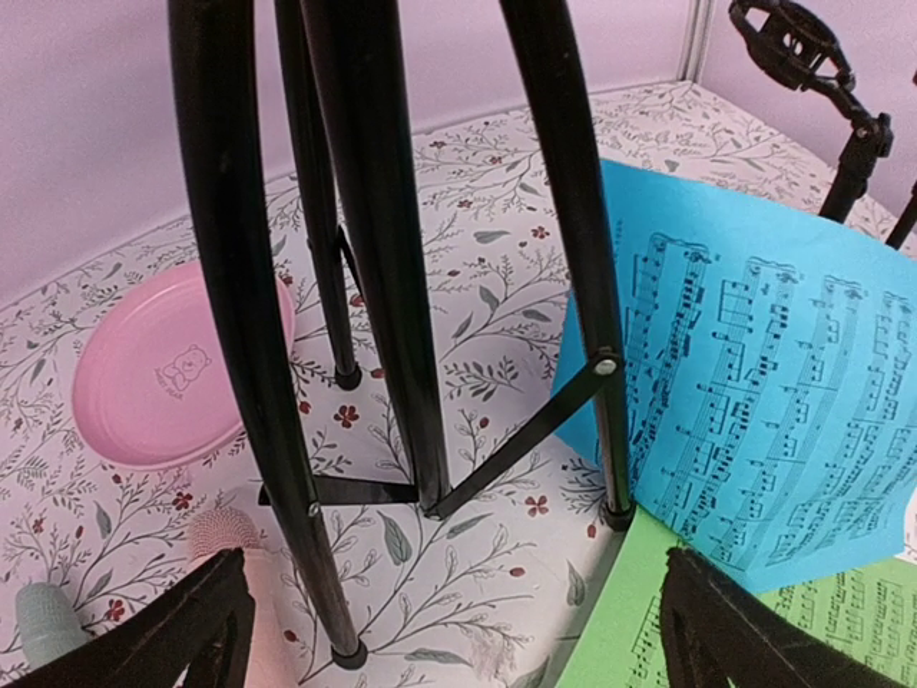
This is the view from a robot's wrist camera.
To centre the pink plate near (154, 402) in the frame, would a right or left pan of the camera help?

left

If the image were flipped top to bottom before planning, on which side, left or right, would the pink plate near (154, 402) appear?

left

